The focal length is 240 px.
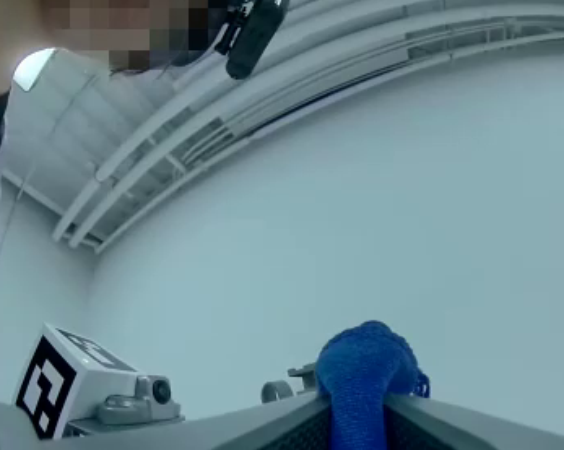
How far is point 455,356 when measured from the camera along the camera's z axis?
485mm

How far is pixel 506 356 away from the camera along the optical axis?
1.316 feet

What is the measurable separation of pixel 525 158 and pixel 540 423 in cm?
98.0

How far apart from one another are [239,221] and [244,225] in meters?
0.050

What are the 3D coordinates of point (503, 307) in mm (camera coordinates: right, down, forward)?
(613, 218, 475)

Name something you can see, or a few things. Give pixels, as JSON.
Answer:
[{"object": "blue cloth", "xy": [360, 403]}]

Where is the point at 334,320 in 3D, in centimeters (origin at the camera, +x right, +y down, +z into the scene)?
(16.2, 31.6, 75.9)

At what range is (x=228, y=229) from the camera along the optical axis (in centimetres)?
135.4

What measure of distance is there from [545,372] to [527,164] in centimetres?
79.9

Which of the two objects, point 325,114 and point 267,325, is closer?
point 267,325

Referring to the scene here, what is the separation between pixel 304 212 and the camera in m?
1.124

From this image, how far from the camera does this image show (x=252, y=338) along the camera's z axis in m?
0.899

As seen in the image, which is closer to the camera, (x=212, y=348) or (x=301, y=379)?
(x=301, y=379)

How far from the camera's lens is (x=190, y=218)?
1655 mm

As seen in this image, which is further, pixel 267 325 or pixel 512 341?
pixel 267 325

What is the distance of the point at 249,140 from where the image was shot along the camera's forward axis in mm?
1632

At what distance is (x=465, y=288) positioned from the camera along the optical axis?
57.2 centimetres

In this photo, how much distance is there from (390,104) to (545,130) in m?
0.832
